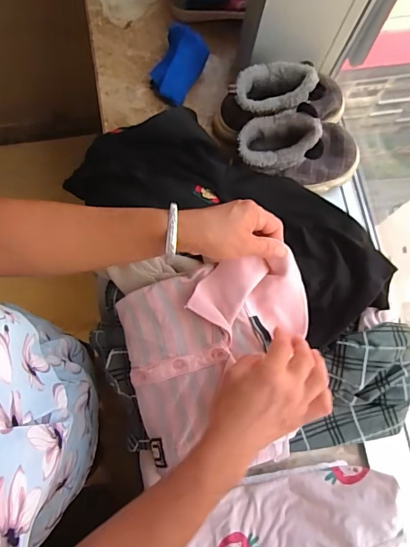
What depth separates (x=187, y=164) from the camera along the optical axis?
61.5 centimetres

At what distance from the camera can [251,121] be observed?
606mm

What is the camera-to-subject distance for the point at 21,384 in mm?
316

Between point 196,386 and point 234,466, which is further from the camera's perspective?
point 196,386

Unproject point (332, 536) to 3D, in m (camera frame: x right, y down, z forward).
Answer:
(0.154, 0.319, 0.462)

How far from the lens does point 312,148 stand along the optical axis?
1.945 ft

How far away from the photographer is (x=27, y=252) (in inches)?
15.66

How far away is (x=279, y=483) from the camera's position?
1.617 feet

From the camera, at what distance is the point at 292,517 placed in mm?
477

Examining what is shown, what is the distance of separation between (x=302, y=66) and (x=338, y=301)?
0.37m

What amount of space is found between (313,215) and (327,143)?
0.13 metres

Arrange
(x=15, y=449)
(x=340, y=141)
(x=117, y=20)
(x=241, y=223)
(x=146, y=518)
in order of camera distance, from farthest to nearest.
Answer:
(x=117, y=20), (x=340, y=141), (x=241, y=223), (x=146, y=518), (x=15, y=449)

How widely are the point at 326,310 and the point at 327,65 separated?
45.7cm

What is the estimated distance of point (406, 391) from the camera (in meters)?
0.54

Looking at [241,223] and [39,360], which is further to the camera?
[241,223]

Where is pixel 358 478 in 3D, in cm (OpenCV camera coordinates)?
(19.0, 25.7, 48.4)

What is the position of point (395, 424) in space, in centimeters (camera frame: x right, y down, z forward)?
(26.0, 21.0, 54.6)

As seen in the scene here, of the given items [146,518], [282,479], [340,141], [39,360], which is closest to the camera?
[146,518]

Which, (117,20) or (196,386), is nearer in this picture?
(196,386)

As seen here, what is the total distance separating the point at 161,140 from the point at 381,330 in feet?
1.39

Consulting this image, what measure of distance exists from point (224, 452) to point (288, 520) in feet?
0.70

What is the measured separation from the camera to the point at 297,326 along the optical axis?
18.84 inches

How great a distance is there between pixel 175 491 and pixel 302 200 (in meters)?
0.44
